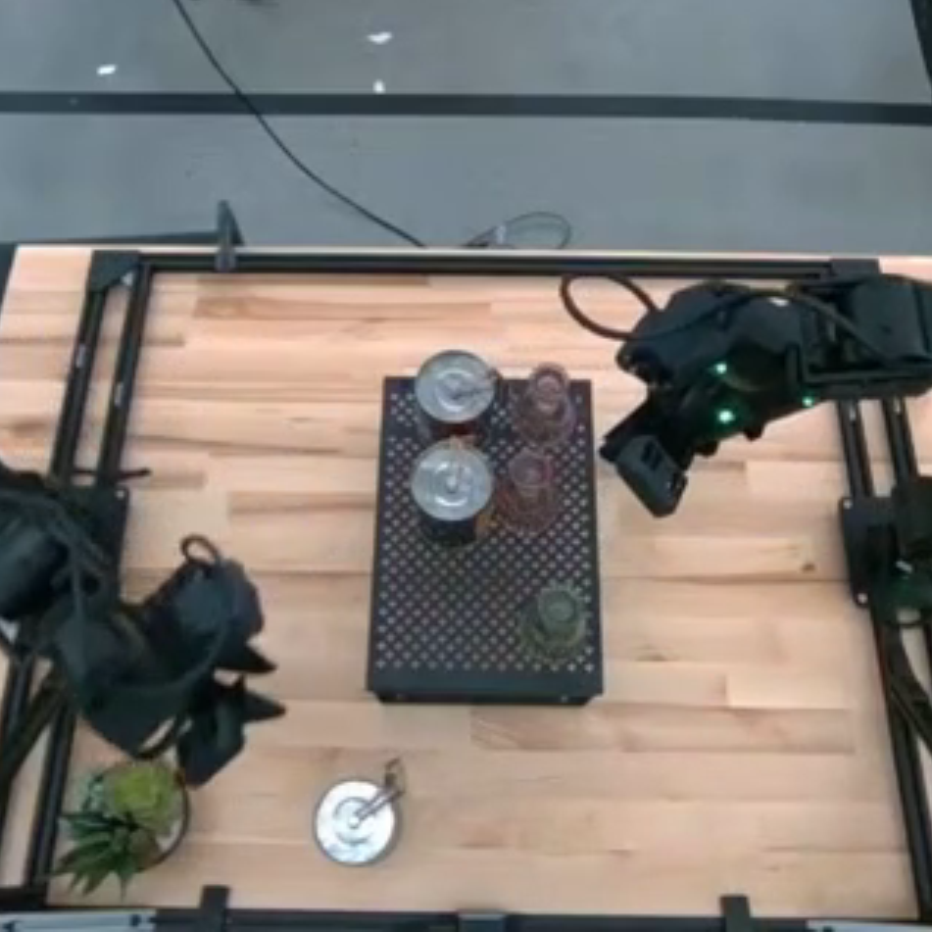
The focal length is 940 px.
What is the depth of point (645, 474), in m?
0.659
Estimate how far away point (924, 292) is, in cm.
60.0
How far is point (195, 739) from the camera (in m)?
0.648
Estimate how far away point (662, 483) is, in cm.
66.2
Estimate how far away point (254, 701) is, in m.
0.716
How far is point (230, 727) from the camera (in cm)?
64.7
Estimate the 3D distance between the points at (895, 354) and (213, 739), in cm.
51.2
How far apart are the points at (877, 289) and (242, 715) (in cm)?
51.9
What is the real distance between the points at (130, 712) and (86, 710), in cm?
2.7
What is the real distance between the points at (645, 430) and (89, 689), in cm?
40.3
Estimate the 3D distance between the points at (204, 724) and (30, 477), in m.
0.385
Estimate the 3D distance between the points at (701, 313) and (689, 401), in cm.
9.6
